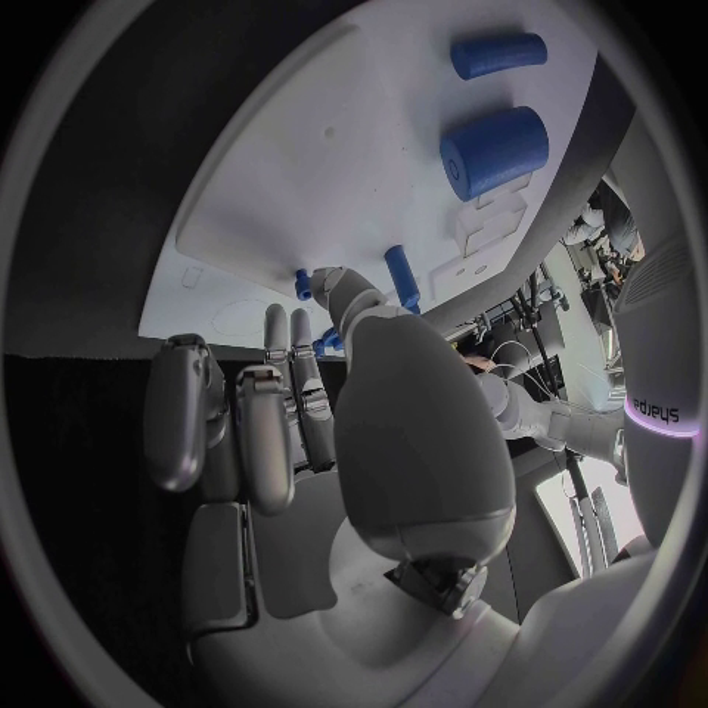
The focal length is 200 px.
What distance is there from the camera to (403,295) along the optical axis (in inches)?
5.46

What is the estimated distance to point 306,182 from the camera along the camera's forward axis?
7.5 centimetres

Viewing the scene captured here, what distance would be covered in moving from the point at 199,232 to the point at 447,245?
0.219 metres

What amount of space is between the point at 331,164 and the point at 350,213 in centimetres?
3.0

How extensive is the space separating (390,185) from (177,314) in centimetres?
17.1

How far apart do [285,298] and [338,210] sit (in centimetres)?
9.7

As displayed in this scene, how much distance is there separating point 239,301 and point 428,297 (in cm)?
27.1

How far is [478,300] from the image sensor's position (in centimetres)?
49.5

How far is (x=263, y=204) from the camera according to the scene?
2.98 inches

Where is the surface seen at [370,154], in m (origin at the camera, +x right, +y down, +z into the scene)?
(0.010, -0.074, 0.073)

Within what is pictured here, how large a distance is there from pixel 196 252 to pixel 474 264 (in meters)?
0.297

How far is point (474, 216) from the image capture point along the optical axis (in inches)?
5.17

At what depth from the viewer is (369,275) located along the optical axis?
169mm

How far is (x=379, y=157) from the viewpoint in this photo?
7.5cm

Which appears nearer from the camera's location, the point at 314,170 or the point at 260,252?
the point at 314,170

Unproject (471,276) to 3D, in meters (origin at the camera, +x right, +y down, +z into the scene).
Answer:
(0.195, -0.100, 0.273)

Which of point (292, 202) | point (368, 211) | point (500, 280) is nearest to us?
point (292, 202)

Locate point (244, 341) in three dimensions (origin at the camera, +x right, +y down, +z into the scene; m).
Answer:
(-0.123, -0.012, 0.212)

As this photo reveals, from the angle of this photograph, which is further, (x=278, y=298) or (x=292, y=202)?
(x=278, y=298)

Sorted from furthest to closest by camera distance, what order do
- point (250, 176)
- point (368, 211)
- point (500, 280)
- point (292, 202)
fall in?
1. point (500, 280)
2. point (368, 211)
3. point (292, 202)
4. point (250, 176)

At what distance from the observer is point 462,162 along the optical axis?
2.83 inches

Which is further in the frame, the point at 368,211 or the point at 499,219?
the point at 499,219

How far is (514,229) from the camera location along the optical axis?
147 millimetres
